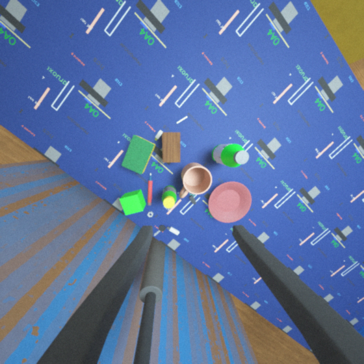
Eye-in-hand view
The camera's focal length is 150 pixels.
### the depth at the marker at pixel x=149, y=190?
Approx. 46.4 cm

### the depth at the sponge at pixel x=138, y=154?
Approx. 41.1 cm

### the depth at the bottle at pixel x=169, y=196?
Approx. 39.1 cm

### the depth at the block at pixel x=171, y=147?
Approx. 40.2 cm

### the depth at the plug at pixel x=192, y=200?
Approx. 48.3 cm

